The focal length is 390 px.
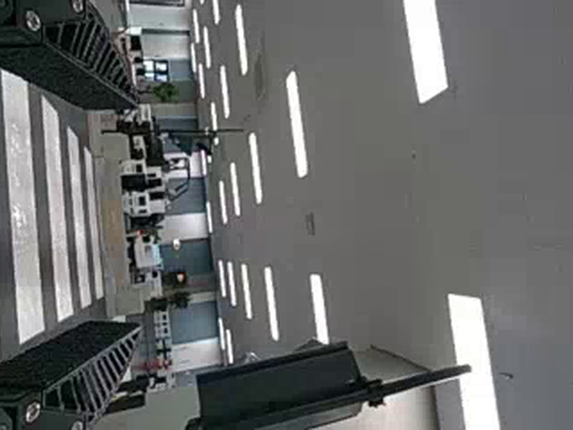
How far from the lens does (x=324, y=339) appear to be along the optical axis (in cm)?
444.7

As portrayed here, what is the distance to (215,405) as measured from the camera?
1591 millimetres

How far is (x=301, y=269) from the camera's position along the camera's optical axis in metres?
5.062

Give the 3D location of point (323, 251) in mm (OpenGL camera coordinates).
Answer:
(402, -405, -4312)

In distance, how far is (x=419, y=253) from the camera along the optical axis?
261.5cm

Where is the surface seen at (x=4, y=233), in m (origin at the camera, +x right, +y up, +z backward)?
(-1.967, -0.131, -2.665)

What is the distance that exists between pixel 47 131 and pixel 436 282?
3.875m

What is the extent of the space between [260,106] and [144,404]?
16.731 feet

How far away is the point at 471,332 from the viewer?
2185mm

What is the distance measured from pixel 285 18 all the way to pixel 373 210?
3.043m

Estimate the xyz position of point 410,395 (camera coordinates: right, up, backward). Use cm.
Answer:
(81.3, -118.0, -255.0)

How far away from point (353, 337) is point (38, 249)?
2.948m

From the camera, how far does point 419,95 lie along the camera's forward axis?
96.19 inches

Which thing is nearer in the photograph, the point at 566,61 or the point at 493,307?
the point at 566,61

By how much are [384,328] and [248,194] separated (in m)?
5.068

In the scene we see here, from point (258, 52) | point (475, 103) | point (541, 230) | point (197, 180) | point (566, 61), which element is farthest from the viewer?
point (197, 180)

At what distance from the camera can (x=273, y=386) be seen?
1670 mm

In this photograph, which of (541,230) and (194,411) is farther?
(194,411)

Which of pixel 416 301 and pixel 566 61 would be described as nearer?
pixel 566 61

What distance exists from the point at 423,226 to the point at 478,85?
93.4cm

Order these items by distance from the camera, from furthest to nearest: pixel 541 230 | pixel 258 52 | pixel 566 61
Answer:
pixel 258 52 > pixel 541 230 > pixel 566 61

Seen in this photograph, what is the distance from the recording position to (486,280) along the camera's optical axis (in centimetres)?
205.9

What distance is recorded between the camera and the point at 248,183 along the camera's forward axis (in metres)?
7.705
